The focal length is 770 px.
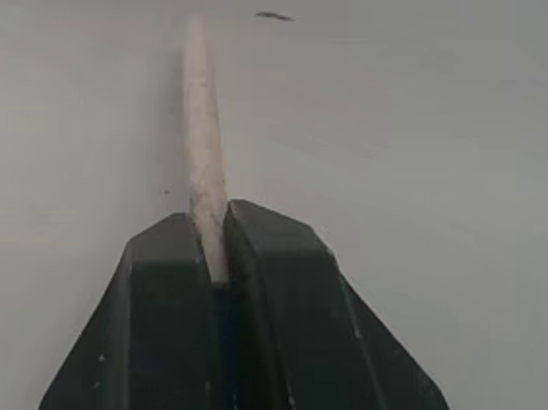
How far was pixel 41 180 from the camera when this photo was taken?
120mm

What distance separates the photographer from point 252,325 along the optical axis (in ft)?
0.234

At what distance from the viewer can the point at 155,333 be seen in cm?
6.7

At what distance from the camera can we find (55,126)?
125mm

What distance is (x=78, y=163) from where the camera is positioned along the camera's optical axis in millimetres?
122

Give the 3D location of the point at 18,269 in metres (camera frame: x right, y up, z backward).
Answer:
(-0.039, -0.010, -0.112)

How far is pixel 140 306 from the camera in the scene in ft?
0.228

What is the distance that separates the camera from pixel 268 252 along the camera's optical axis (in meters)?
0.077

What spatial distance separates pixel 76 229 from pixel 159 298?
5.0 centimetres

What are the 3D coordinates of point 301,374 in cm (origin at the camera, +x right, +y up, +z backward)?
(0.2, -1.4, -6.5)

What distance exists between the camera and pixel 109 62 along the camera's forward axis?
13.2 cm

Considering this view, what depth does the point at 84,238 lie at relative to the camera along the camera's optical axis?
0.115m

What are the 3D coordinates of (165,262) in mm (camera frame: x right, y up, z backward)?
(-11, -6, -75)
